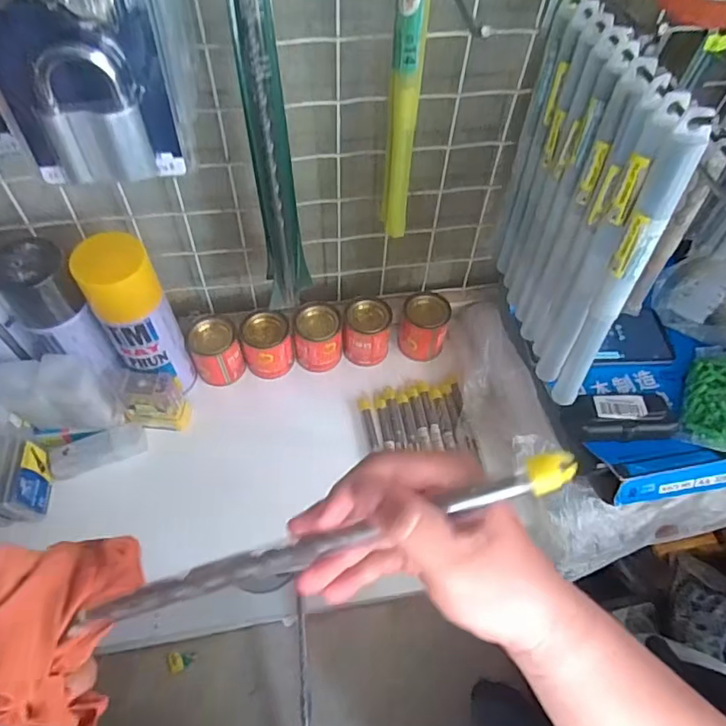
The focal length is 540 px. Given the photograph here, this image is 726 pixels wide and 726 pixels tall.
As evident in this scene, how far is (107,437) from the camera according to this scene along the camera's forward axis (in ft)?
1.834

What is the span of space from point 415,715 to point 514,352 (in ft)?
1.730

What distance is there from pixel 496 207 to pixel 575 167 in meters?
0.177

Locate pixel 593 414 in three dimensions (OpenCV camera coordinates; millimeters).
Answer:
(231, 51, 535)

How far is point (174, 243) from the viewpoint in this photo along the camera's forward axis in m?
0.584

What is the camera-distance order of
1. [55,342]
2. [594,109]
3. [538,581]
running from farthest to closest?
1. [55,342]
2. [594,109]
3. [538,581]

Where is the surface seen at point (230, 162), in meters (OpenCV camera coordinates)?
(-0.122, -0.186, 0.496)

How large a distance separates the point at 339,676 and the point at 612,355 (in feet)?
1.929

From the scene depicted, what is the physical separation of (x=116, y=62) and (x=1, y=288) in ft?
0.914

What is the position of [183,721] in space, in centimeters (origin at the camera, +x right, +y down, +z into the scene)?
(-25.5, 50.8, 75.7)

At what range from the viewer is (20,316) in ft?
1.612

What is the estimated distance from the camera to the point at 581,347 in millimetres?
441

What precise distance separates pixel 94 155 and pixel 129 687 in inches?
30.36

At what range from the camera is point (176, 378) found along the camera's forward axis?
0.586m

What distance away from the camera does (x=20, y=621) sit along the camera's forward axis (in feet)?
0.971

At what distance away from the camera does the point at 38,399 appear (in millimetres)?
509

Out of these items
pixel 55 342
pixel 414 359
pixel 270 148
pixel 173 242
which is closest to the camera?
pixel 270 148

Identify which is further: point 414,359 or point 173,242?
point 414,359

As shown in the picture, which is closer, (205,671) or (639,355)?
(639,355)

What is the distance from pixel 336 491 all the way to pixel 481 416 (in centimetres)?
35.2

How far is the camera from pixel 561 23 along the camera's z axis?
41.4cm

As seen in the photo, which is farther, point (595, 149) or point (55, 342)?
point (55, 342)

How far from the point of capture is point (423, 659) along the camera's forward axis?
0.768 metres
